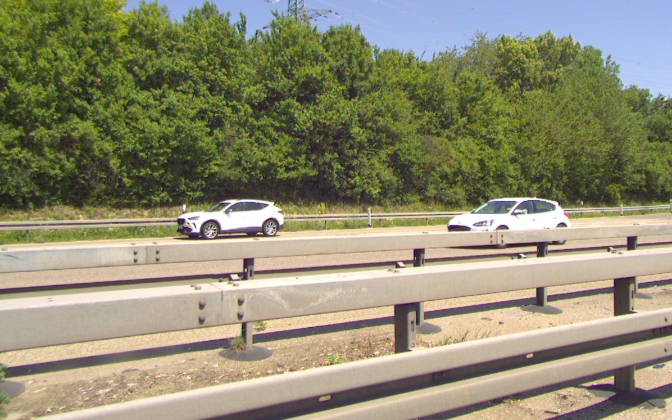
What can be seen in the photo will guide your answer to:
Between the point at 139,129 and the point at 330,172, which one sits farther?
the point at 330,172

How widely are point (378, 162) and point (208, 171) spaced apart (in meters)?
12.4

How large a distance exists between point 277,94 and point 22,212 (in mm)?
16580

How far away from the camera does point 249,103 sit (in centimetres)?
3589

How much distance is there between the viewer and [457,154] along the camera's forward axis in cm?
4252

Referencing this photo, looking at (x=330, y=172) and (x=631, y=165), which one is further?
(x=631, y=165)

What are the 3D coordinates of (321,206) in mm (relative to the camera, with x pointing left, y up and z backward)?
(893, 263, -34176)

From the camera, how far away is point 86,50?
25.6 m

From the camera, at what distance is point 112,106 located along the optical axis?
26025 mm

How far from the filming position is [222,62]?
32451 millimetres

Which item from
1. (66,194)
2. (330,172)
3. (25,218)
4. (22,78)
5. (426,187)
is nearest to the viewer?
(25,218)

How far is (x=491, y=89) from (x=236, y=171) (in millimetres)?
32921

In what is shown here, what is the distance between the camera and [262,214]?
22.5 m

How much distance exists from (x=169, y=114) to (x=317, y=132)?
31.1 feet

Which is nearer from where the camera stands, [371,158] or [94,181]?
[94,181]

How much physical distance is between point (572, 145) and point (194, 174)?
3789 centimetres

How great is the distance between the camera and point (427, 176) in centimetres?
4183

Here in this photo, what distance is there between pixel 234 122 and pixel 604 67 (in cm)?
4499

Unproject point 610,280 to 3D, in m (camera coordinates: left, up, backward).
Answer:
(-1.97, -0.48, -4.08)

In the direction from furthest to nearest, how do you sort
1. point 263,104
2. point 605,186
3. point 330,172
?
point 605,186 → point 263,104 → point 330,172

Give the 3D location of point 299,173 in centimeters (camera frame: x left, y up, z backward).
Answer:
(222, 214, -3316)

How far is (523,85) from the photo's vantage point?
6056 centimetres

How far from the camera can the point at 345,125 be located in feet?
114
